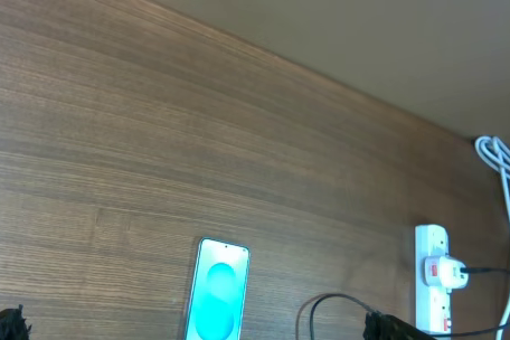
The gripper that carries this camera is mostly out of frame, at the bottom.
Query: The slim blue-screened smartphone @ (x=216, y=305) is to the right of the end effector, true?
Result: Yes.
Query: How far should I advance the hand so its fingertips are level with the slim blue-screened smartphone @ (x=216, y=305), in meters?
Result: 0.264
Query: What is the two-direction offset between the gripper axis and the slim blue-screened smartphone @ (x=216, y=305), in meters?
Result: 0.016 to the right and 0.230 down
